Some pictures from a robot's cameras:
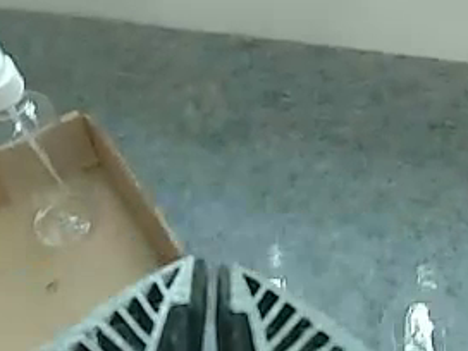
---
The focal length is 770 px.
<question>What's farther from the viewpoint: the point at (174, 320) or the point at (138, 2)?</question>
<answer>The point at (138, 2).</answer>
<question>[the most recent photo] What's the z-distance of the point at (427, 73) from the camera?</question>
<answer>49.7 cm.</answer>
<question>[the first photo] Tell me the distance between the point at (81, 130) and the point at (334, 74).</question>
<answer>17.1 cm.</answer>
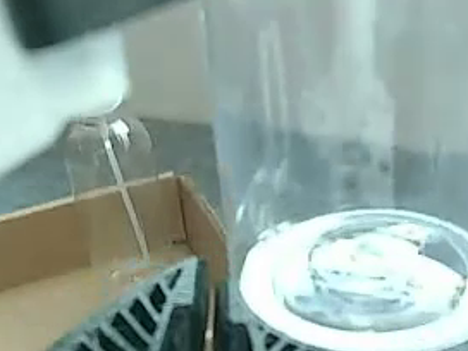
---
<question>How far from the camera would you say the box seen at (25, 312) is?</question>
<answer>39.9 cm.</answer>
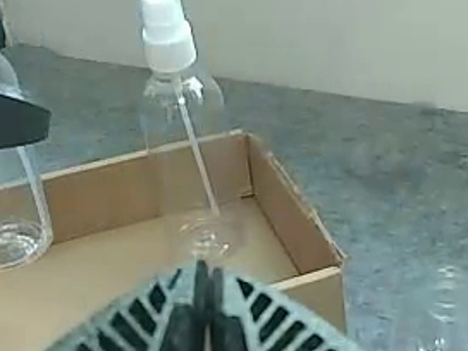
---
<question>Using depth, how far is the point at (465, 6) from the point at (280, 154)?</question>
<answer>14.3 cm.</answer>
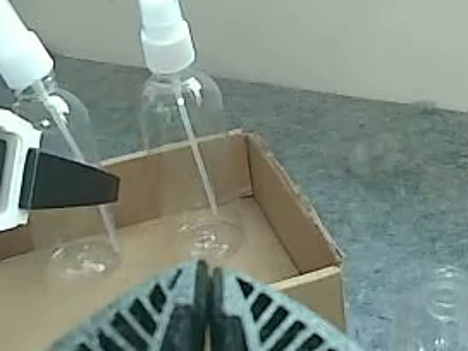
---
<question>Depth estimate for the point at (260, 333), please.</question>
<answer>11.1 cm.</answer>
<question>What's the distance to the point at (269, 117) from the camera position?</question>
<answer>53.3 cm.</answer>
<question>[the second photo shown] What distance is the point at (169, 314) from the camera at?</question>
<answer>11.7 cm.</answer>
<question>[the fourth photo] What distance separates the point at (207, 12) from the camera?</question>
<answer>58.0 cm.</answer>
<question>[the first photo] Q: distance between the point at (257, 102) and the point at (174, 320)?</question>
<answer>39.2 cm.</answer>
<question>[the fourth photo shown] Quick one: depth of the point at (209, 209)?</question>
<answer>39.3 cm.</answer>
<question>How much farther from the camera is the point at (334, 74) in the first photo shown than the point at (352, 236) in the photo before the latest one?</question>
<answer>12.2 cm.</answer>
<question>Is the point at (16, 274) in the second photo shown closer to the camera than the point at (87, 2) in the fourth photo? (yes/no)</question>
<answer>Yes.</answer>
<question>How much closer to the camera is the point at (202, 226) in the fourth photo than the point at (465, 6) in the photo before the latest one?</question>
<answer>6.0 cm.</answer>
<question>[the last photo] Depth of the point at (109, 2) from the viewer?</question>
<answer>63.9 cm.</answer>
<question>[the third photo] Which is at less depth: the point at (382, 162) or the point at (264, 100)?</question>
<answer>The point at (382, 162).</answer>
